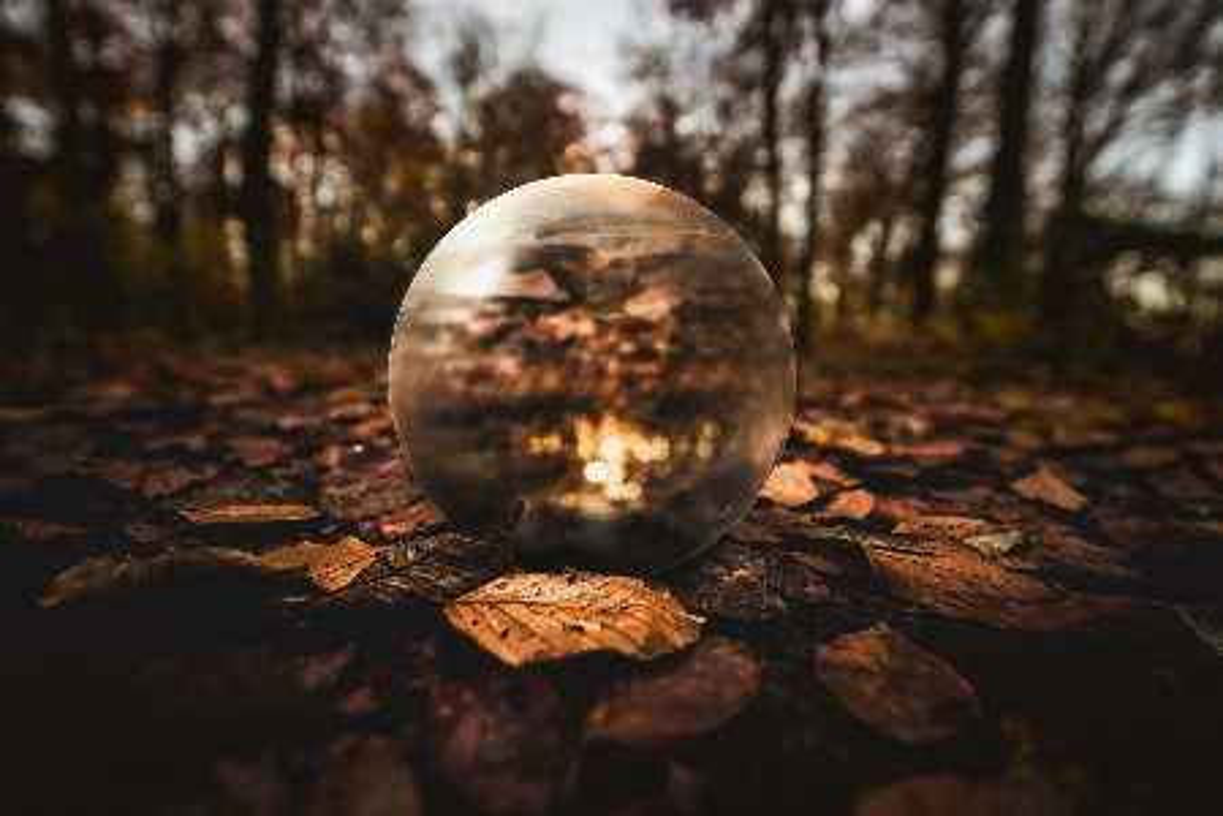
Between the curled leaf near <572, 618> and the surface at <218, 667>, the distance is 62 millimeters.
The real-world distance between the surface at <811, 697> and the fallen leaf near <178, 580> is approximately 122 millimeters.
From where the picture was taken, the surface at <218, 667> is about 127 millimeters away.
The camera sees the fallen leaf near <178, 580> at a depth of 143 millimeters.
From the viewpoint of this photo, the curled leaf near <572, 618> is 136 millimeters away.
